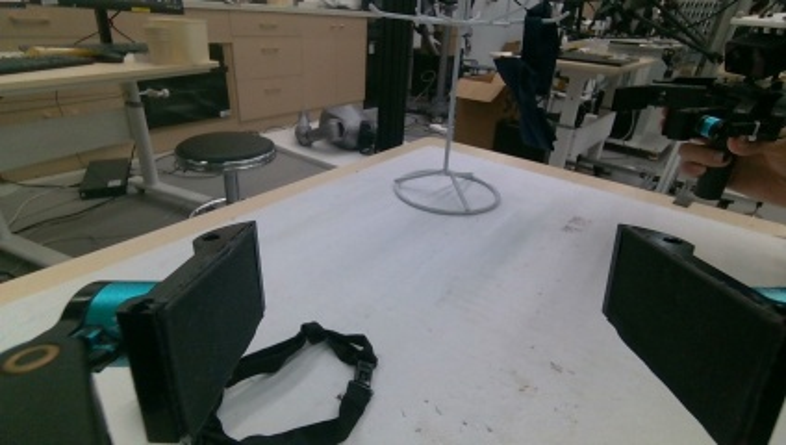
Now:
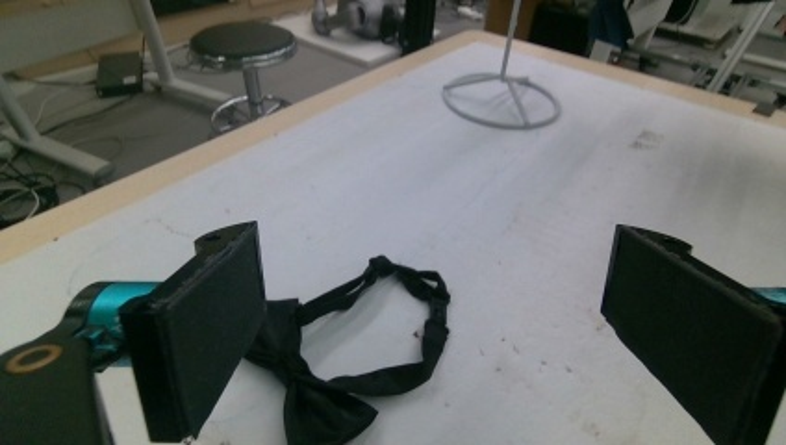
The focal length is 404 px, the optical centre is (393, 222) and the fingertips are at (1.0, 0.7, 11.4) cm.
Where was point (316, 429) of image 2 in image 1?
out of view
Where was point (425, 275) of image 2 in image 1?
[353, 339]
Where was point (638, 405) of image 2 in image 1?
out of view
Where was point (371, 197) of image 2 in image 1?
[314, 272]
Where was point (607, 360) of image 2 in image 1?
[528, 420]
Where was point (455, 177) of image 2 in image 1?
[396, 255]
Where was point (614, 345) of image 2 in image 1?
[536, 405]
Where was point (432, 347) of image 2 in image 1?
[351, 406]
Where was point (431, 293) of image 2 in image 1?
[357, 357]
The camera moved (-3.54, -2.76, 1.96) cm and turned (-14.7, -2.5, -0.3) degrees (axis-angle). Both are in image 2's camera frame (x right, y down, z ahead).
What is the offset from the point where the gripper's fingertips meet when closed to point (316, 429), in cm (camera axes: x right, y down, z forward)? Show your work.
Match in image 1: out of view, so can't triangulate
Estimated depth ≈ 18.5 cm
Right of the camera = (x - centre x) × depth / focal length = (316 - 393) × 18.5 / 404 = -3.5 cm
Down from the camera = (y - centre y) × depth / focal length = (429 - 222) × 18.5 / 404 = 9.5 cm
From the fingertips = (right, down, depth) - fingertips = (-3.5, 9.5, 18.5) - (1.0, 0.7, 11.4) = (-4.5, 8.8, 7.1) cm
Between the fingers? no
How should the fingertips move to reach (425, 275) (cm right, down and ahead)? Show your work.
Match in image 1: (353, 339)
Lens distortion: small
With the camera's turn undone = (353, 339) rotated by (14.7, 2.5, 0.3) degrees = (372, 232)
Shift in x = 372 - 425 = -53 px
Pixels from centre = 372 - 393 = -21 px
Depth = (focal length × move right - pixels from centre × move ahead) / shift = (404 × (-3.54) - (-21) × 1.96) / (-53) = (-1430.16 - (-41.16)) / (-53) = -1389 / (-53) = 26.2 cm
Right of the camera = (x - centre x) × depth / focal length = (425 - 393) × 26.2 / 404 = 2.1 cm
Down from the camera = (y - centre y) × depth / focal length = (275 - 222) × 26.2 / 404 = 3.4 cm
From the fingertips = (right, down, depth) - fingertips = (2.1, 3.4, 26.2) - (1.0, 0.7, 11.4) = (1.1, 2.7, 14.8) cm
Between the fingers? no
